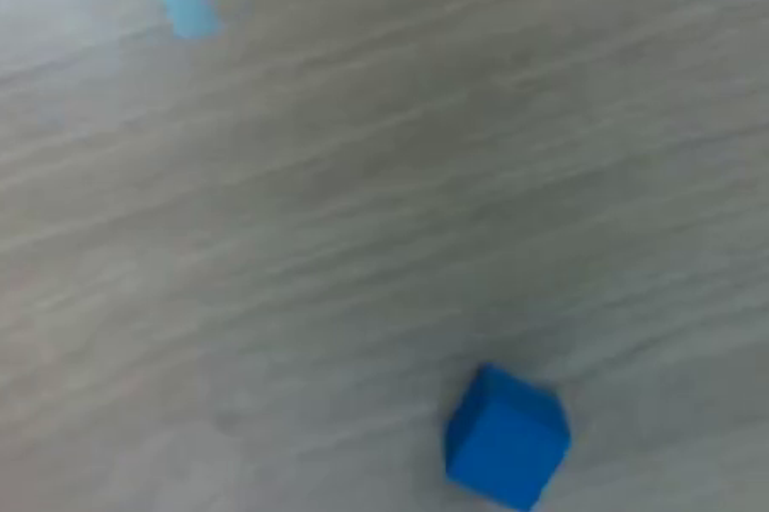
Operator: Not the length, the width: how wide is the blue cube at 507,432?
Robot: Around 3.2 centimeters.
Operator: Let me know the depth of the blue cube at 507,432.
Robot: Around 27.4 centimeters.
